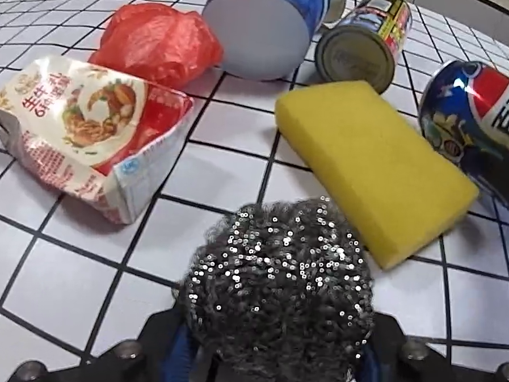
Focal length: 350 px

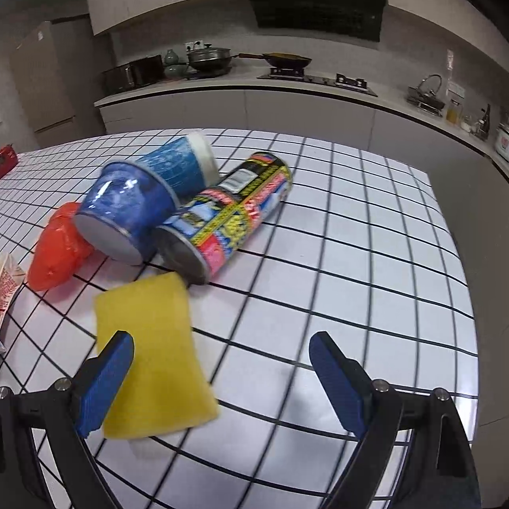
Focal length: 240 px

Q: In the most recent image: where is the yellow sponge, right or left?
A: left
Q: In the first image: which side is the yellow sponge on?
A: right
